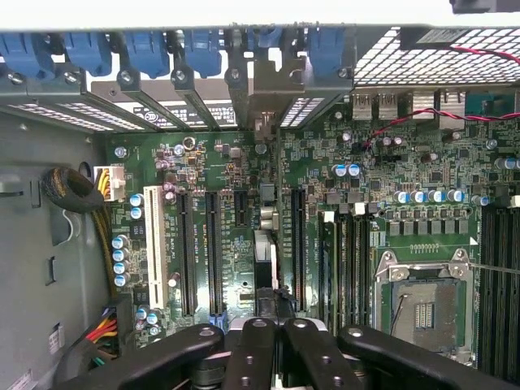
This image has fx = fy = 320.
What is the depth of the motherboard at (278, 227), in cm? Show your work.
True span: about 29.4 cm
Edges: (111, 217), (508, 241)
Span in pixels = sqrt((508 - 111)^2 + (241 - 217)^2) = 398 px
Distance from the camera = focal length * true span / span in pixels = 320 * 29.4 / 398 = 23.6 cm
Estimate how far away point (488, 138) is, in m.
0.23
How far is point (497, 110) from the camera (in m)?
0.23
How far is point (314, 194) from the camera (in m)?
0.23
